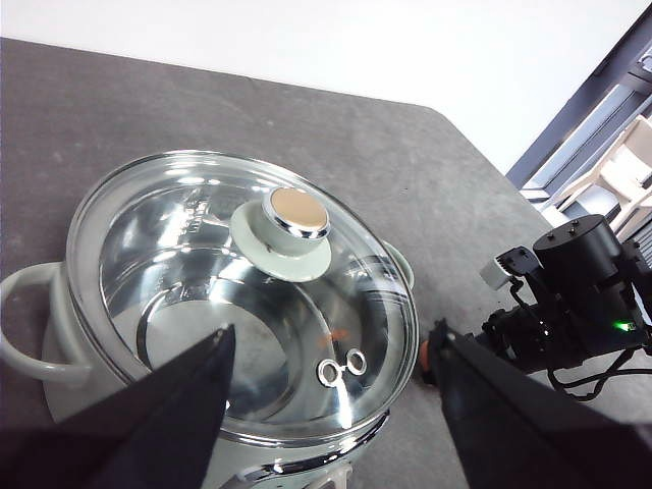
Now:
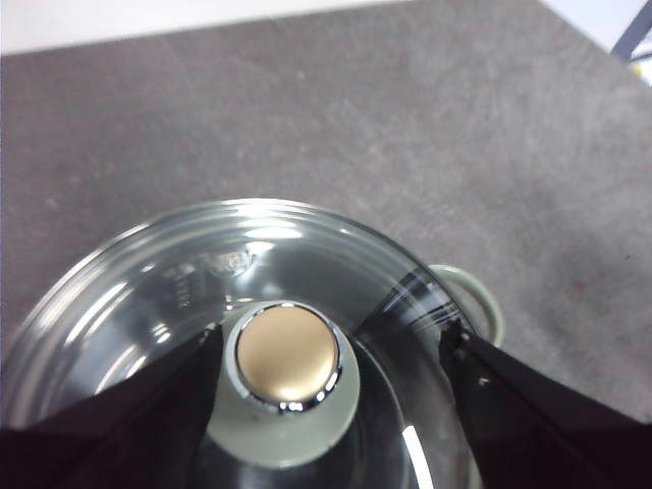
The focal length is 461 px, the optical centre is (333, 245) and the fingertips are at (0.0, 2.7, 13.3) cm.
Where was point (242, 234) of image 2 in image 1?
[255, 180]
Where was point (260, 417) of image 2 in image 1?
[272, 248]
